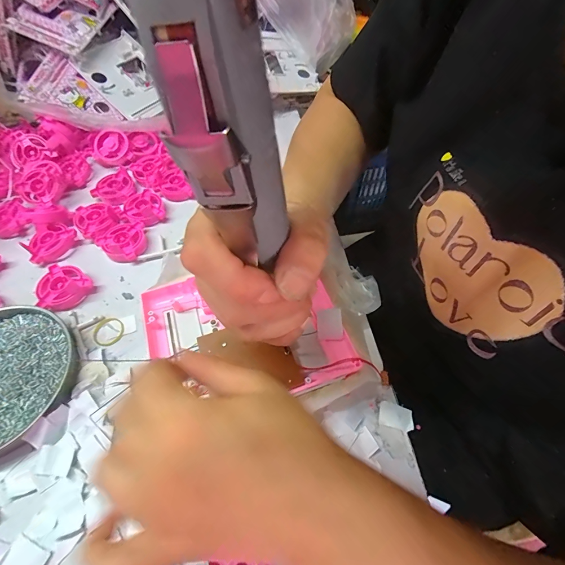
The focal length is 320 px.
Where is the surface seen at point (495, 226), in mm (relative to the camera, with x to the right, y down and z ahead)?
(121, -31, 183)

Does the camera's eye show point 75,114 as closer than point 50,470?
No

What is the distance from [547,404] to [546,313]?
17.9cm

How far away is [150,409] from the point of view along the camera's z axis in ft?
0.48

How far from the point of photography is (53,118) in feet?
1.47

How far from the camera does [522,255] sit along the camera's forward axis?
175 mm

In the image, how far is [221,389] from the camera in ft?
0.56

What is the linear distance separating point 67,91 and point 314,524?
598 mm

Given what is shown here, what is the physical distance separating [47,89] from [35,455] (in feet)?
1.57

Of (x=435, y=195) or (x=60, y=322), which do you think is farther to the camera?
(x=60, y=322)

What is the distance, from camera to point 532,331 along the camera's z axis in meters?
0.18

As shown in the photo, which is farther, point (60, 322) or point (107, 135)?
point (107, 135)

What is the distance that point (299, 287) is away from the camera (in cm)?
14.3

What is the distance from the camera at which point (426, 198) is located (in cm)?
22.3

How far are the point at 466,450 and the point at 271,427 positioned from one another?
0.883ft

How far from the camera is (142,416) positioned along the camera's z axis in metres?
0.15

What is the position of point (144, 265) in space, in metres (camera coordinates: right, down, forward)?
(-0.158, -0.020, 0.372)

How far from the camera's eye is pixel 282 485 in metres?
0.14

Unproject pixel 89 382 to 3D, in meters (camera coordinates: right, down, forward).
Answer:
(-0.171, 0.089, 0.288)

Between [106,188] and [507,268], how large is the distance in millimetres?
447

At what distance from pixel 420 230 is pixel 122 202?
1.187 feet

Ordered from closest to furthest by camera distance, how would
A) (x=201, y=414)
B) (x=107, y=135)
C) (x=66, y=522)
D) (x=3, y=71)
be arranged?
(x=201, y=414)
(x=66, y=522)
(x=107, y=135)
(x=3, y=71)

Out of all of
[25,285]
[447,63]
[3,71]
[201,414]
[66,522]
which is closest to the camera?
[201,414]
